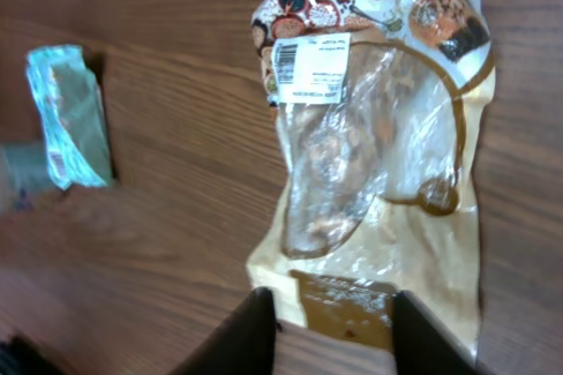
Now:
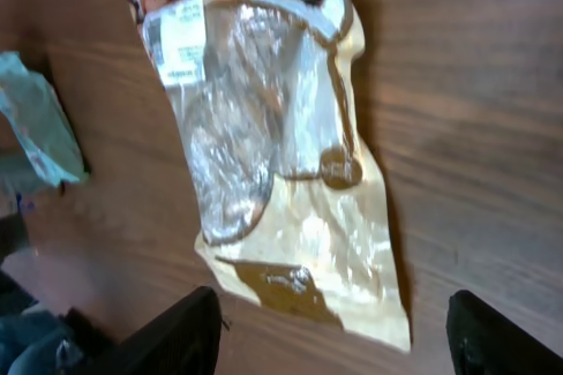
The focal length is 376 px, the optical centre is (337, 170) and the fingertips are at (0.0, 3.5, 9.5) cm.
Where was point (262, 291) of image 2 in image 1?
[318, 310]
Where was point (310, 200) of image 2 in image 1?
[408, 222]
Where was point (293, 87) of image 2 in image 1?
[405, 123]
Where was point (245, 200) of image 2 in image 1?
[340, 217]
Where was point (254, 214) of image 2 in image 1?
[345, 231]
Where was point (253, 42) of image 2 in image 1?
[393, 79]
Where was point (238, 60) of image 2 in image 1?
[375, 92]
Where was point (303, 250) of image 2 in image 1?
[393, 269]
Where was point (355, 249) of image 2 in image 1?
[443, 272]
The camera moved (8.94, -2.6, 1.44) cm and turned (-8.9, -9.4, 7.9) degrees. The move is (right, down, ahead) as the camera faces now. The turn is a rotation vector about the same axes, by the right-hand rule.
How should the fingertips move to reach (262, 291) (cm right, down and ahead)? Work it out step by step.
In image 1: (318, 310)
Lens distortion: small
Corrected for the turn = (318, 310) rotated by (8.9, 9.4, -7.9) degrees = (394, 245)
Disparity in x = 394 - 262 = 132 px
Pixels from centre = 394 - 337 = 57 px
Depth = (focal length * move right - pixels from centre * move ahead) / disparity = (376 * 8.94 - 57 * 1.44) / 132 = (3361.44 - 82.08) / 132 = 3279.36 / 132 = 24.8 cm
Right of the camera = (x - centre x) * depth / focal length = (262 - 337) * 24.8 / 376 = -4.9 cm
Down from the camera = (y - centre y) * depth / focal length = (291 - 170) * 24.8 / 376 = 8.0 cm
Offset = (right, down, depth) - fingertips = (-4.9, 8.0, 24.8) - (0.0, 3.5, 9.5) = (-4.9, 4.5, 15.3) cm
Between the fingers? no
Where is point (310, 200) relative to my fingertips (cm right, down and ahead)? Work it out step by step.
In image 1: (408, 222)
Lens distortion: small
Corrected for the turn = (408, 222) rotated by (8.9, 9.4, -7.9) degrees = (476, 149)
Disparity in x = 476 - 310 = 166 px
Pixels from centre = 476 - 337 = 139 px
Depth = (focal length * move right - pixels from centre * move ahead) / disparity = (376 * 8.94 - 139 * 1.44) / 166 = (3361.44 - 200.16) / 166 = 3161.28 / 166 = 19.0 cm
Right of the camera = (x - centre x) * depth / focal length = (310 - 337) * 19.0 / 376 = -1.4 cm
Down from the camera = (y - centre y) * depth / focal length = (200 - 170) * 19.0 / 376 = 1.5 cm
Offset = (right, down, depth) - fingertips = (-1.4, 1.5, 19.0) - (0.0, 3.5, 9.5) = (-1.4, -2.0, 9.5) cm
Between the fingers? no
